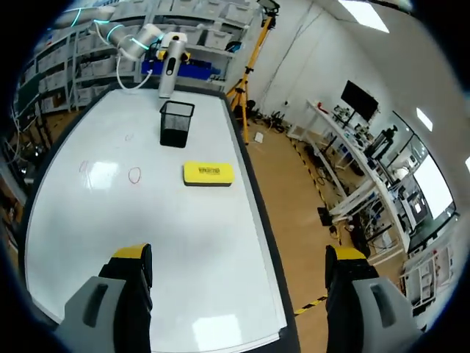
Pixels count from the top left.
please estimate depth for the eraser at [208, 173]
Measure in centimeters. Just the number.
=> 32.4
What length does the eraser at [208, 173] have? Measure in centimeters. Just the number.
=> 11.0
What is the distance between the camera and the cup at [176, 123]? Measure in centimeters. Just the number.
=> 32.3
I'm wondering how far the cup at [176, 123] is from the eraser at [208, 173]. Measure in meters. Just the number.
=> 0.142
